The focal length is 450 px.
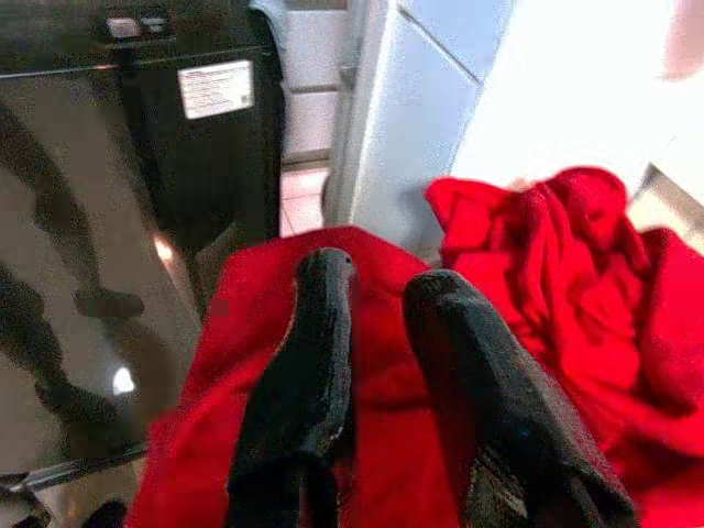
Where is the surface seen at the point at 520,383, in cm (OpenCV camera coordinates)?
(2.4, 1.8, 6.3)

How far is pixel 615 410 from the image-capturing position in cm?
19.3

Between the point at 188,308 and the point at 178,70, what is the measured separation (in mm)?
318

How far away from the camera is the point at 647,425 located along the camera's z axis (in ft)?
0.61

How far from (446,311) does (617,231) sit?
0.23m

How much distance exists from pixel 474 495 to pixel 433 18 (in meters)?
0.29

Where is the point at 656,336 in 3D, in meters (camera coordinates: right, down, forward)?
(0.142, 0.036, 0.208)

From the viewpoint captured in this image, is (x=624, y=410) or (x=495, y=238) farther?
(x=495, y=238)

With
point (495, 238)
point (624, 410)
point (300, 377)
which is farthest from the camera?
point (495, 238)

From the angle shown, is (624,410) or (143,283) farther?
(143,283)

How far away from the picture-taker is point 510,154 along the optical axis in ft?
0.97

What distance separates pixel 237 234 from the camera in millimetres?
520

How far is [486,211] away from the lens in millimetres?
283

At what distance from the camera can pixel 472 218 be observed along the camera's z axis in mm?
280

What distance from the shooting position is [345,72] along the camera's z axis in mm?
384

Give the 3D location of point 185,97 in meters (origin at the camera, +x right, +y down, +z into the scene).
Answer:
(-0.139, -0.134, 0.370)

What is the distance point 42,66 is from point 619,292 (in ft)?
1.31

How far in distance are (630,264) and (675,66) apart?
141mm

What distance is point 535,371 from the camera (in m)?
0.07

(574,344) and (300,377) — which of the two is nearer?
(300,377)

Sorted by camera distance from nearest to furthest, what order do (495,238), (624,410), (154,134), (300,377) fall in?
(300,377)
(624,410)
(495,238)
(154,134)

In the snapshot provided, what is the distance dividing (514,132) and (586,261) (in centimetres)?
9.3

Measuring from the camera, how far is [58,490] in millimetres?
802
